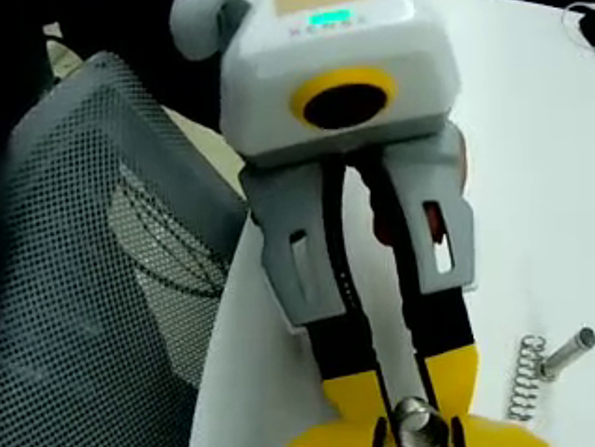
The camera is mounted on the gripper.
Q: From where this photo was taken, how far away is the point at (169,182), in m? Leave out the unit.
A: 0.265
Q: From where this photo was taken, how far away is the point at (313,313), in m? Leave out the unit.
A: 0.140
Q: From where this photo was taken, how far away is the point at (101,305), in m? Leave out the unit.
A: 0.216
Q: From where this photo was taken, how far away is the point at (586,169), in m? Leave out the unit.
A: 0.274
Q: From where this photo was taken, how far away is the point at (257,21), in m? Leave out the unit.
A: 0.090
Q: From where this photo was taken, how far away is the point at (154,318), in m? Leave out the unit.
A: 0.246
